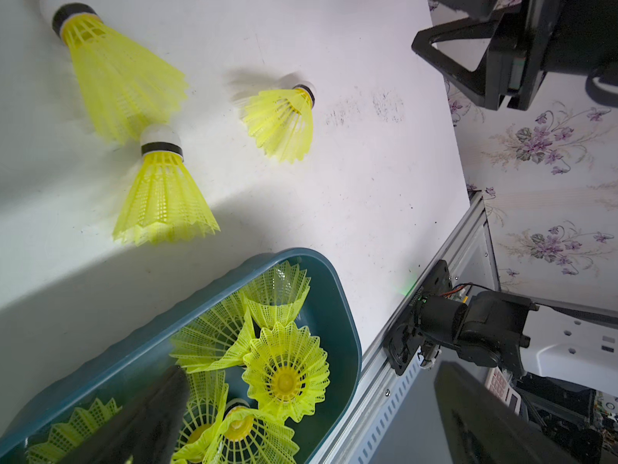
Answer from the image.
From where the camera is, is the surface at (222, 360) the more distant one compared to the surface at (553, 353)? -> No.
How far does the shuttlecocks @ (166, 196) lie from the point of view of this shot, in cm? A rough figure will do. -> Approx. 17 centimetres.
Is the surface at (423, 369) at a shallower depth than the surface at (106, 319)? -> No.
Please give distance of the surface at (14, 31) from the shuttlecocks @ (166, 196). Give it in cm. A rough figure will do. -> Approx. 12 centimetres.
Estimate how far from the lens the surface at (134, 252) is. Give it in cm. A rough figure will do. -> Approx. 19 centimetres.
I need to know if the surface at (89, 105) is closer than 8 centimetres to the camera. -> No.
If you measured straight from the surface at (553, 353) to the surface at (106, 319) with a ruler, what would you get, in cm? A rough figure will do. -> Approx. 43 centimetres.
